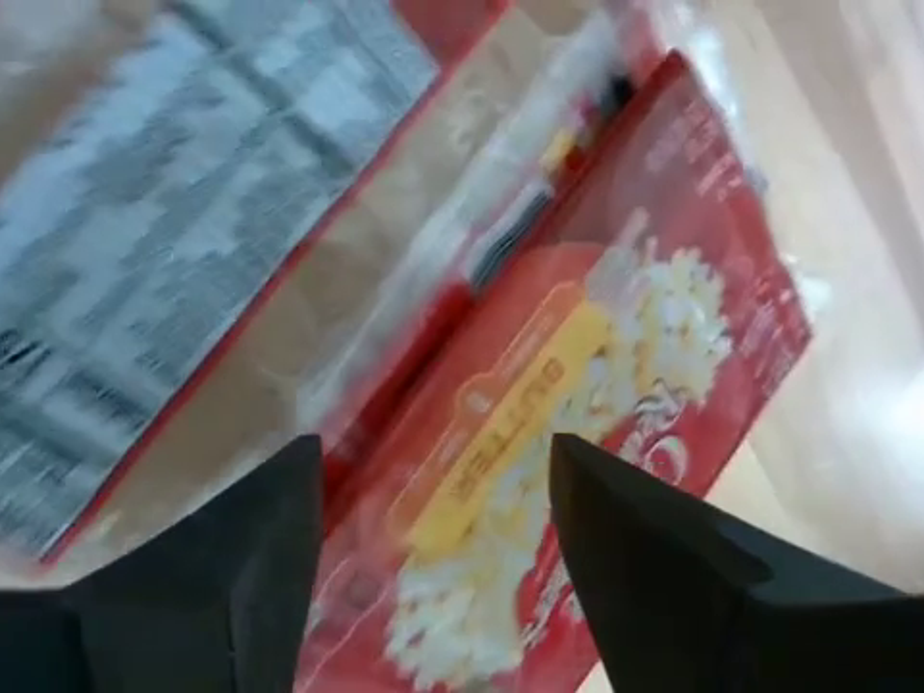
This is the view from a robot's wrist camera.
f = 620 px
> Along the approach direction, how far is the butter-labelled bag located at (x=545, y=416) past the fingertips?
A. 2.7 centimetres
B. 3.9 centimetres
A
> Is the gripper more to the left than the butter-labelled bag located at (x=545, y=416) is?
A. Yes
B. No
A
